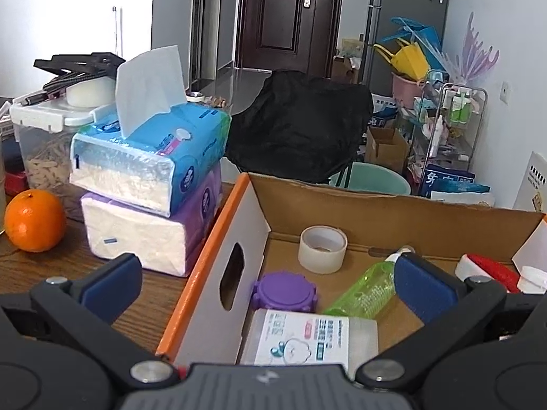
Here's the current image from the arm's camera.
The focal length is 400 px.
(1) Which is it in the photo: is the orange at (35, 220) up or down from the white wipes pack?
Solution: up
(2) Regarding the picture, is the white wipes pack down or up from the box stand stacked tissue packs?
Solution: down
(3) how far and which way, in camera directions (left/right, up/down, forward/back), is the purple lid at (285, 290) from the orange at (35, 220)?
Solution: right: 8.9 inches / down: 1.9 inches / back: 0.4 inches
(4) The cardboard box at (399, 211) stays where it is. Does the purple lid need to move up or down in the image to get there?
Solution: up
